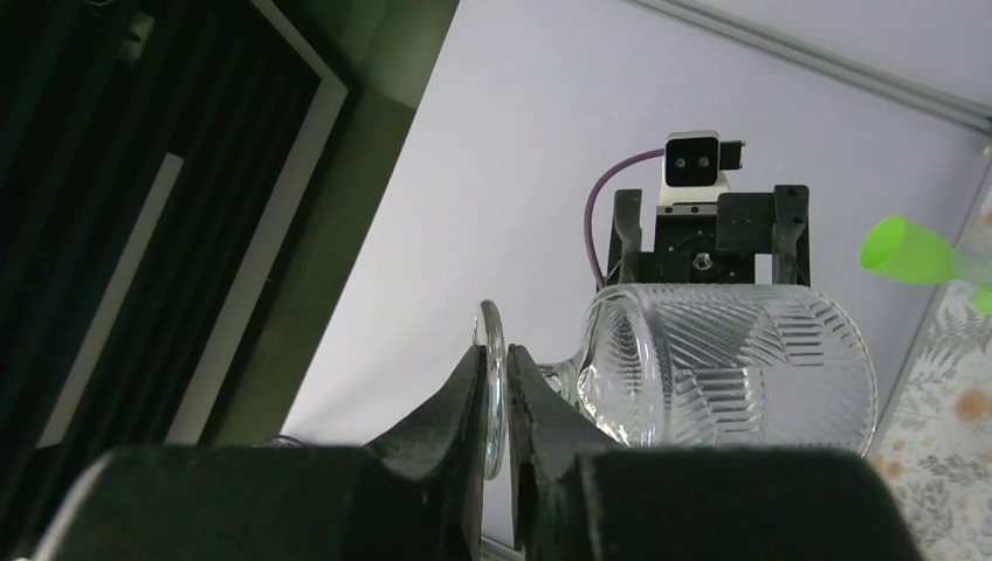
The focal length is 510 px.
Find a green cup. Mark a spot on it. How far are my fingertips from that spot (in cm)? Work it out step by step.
Where the fingertips would meet: pixel (498, 348), depth ≈ 14.9 cm
Green cup: pixel (903, 250), depth ≈ 66.4 cm
Ahead = object depth - fingertip depth = 66.4 - 14.9 = 51.5 cm
Right of the fingertips ≈ 53.5 cm
Down from the fingertips ≈ -6.6 cm
Distance = √(ahead² + right² + down²) = √(51.5² + 53.5² + (-6.6)²) = 74.6 cm
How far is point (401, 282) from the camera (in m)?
0.956
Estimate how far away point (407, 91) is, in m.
2.549
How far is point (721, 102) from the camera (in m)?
0.904
